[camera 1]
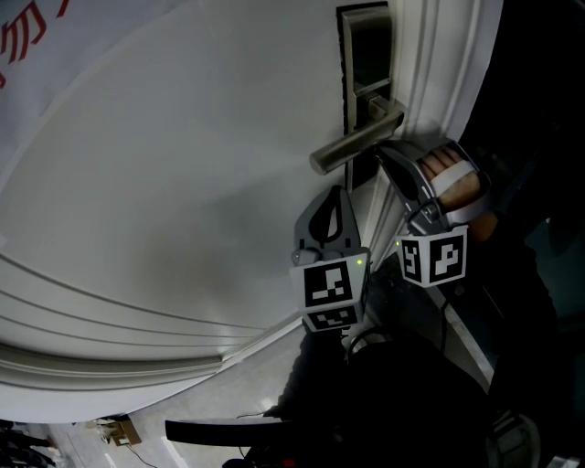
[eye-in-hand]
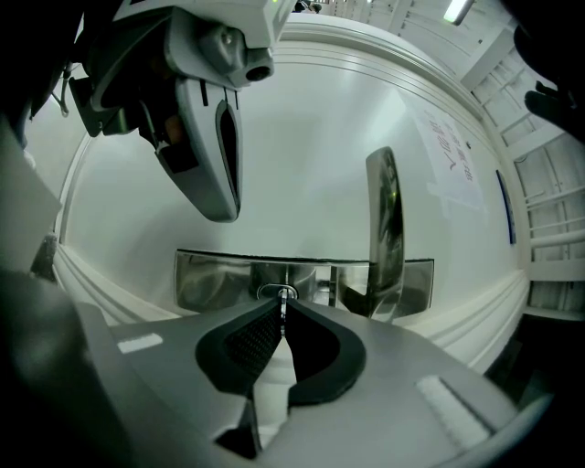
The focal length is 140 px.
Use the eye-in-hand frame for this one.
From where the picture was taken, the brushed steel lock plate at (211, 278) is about 13.0 cm away.
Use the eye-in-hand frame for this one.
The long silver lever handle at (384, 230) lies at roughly 8.2 cm from the camera.
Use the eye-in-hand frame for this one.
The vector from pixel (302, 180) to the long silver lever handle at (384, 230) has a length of 10.5 cm.
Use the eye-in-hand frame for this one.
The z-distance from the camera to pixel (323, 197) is 15.2 cm.
